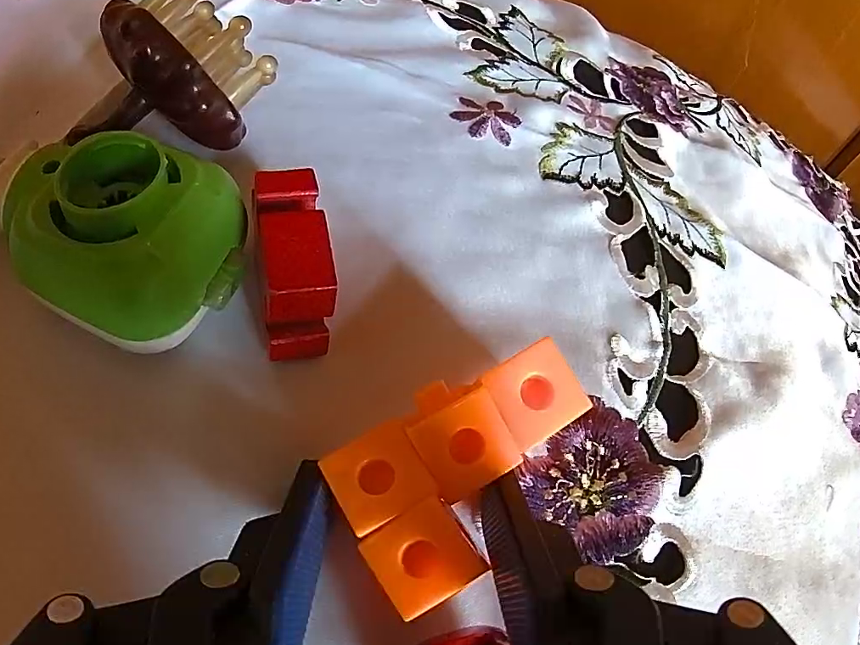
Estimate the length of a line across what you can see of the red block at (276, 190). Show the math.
Real size ≈ 1.6 cm
Endpoints: (253, 192), (318, 188)
Size in pixels = √((318 - 253)² + (192 - 188)²) = 65 px
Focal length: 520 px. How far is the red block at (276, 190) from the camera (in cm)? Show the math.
Depth = focal length · real size / size in pixels = 520 · 1.6 / 65 = 12.8 cm
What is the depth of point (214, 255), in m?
0.115
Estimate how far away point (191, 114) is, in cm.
12.7
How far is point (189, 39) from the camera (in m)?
0.120
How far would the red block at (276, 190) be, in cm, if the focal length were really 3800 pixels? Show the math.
Depth = focal length · real size / size in pixels = 3800 · 1.6 / 65 = 93.5 cm
